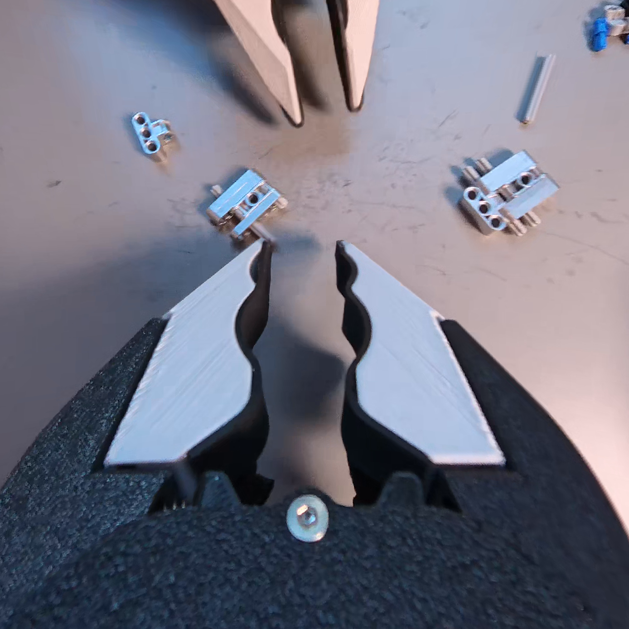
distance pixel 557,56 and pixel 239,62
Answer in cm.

16 centimetres.

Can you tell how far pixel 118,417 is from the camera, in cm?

7 centimetres.

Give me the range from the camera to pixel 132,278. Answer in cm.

16 centimetres.

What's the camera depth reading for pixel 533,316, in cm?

16 centimetres.

